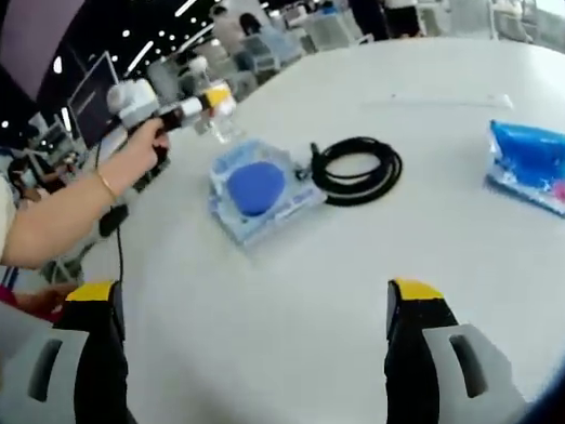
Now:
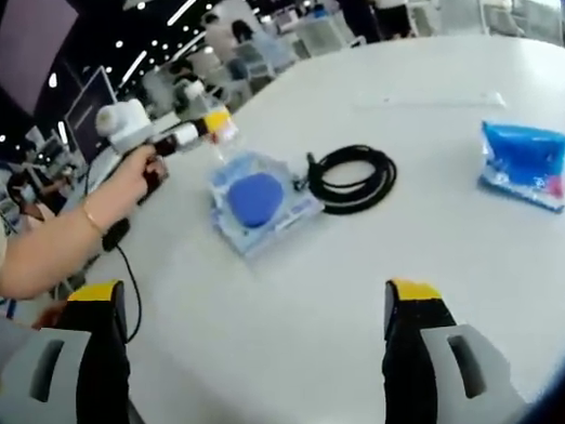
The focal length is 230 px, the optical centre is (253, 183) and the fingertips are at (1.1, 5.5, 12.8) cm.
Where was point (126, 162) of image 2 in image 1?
[135, 135]
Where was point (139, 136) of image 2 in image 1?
[146, 111]
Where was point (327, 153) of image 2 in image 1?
[331, 143]
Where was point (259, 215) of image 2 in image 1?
[259, 204]
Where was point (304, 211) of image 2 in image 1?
[306, 201]
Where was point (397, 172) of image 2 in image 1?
[402, 166]
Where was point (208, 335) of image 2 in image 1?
[202, 324]
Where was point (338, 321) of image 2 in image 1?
[338, 316]
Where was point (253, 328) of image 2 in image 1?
[249, 319]
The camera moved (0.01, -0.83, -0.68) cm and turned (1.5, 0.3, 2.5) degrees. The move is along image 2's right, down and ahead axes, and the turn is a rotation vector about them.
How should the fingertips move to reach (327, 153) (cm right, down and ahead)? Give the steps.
In image 1: (331, 143)
Lens distortion: small
Without the rotation = (331, 143) rotated by (-1.5, -0.3, -2.5) degrees = (328, 146)
Parallax in y = 146 - 153 = -7 px, too small to triangulate
Estimated depth: about 33.1 cm
Right of the camera: about 11.1 cm
Down from the camera: about -4.7 cm
From the fingertips = (right, down, depth) - fingertips = (11.1, -4.7, 33.1) - (1.1, 5.5, 12.8) = (10.0, -10.2, 20.3) cm
Between the fingers? no
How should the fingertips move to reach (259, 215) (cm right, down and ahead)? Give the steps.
In image 1: (259, 204)
Lens distortion: small
Without the rotation = (259, 204) rotated by (-1.5, -0.3, -2.5) degrees = (259, 210)
Parallax in y = 210 - 215 = -5 px, too small to triangulate
Estimated depth: about 28.4 cm
Right of the camera = (x - centre x) * depth / focal length = (259 - 253) * 28.4 / 230 = 0.7 cm
Down from the camera = (y - centre y) * depth / focal length = (215 - 183) * 28.4 / 230 = 4.0 cm
From the fingertips = (right, down, depth) - fingertips = (0.7, 4.0, 28.4) - (1.1, 5.5, 12.8) = (-0.4, -1.5, 15.6) cm
Between the fingers? no
